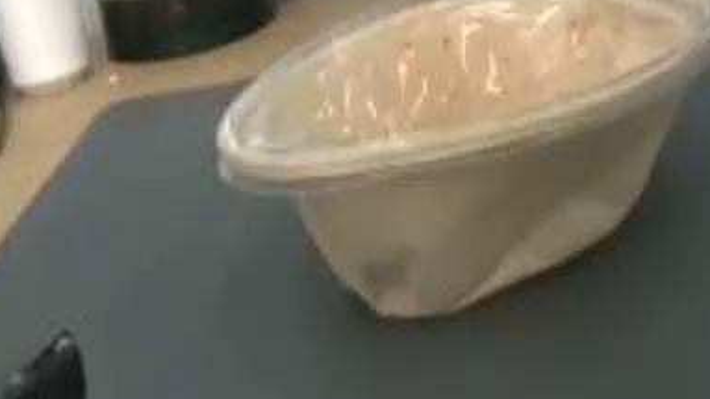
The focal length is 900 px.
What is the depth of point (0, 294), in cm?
43.7
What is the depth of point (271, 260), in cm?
40.9
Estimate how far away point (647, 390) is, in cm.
28.3
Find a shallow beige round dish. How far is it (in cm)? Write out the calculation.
Pixel: (460, 140)
Edge pixels: (297, 203), (703, 67)
Size in the image = √((703 − 297)² + (203 − 67)²) = 428 px
Physical size ≈ 14.6 cm
Depth = focal length × physical size ÷ size in the image = 900 × 14.6 ÷ 428 = 30.7 cm
